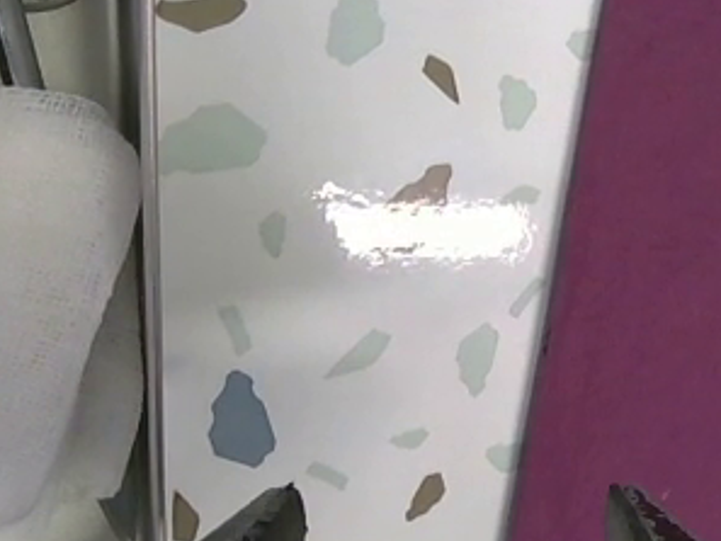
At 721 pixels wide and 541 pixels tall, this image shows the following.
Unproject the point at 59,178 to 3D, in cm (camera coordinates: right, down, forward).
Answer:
(-4.1, -1.3, 14.0)

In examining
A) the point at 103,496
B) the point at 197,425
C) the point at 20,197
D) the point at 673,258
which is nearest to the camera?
the point at 20,197

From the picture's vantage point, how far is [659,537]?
0.362ft

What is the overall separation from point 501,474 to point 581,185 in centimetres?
7.1

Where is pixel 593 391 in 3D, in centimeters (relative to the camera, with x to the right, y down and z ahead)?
(5.5, 2.9, 21.8)

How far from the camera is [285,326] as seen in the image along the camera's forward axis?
0.614 feet

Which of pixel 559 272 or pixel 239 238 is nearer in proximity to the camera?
pixel 239 238

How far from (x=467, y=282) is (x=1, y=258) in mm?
92

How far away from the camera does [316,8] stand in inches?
6.66

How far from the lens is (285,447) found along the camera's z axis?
0.196 m

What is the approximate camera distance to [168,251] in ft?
0.570

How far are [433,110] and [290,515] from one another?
8.4 cm

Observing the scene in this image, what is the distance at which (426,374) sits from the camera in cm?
20.3

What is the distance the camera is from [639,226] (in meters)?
0.207

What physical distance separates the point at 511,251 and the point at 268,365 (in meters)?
0.056

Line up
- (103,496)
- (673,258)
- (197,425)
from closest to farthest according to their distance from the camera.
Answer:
(103,496) → (197,425) → (673,258)

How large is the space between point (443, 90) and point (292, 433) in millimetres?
75

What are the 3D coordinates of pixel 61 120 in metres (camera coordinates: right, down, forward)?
(-0.040, -0.020, 0.139)

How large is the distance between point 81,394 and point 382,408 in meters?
0.068

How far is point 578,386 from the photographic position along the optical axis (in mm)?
216

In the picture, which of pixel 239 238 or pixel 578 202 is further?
pixel 578 202

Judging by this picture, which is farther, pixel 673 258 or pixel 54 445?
pixel 673 258

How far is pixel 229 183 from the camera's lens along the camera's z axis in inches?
6.87
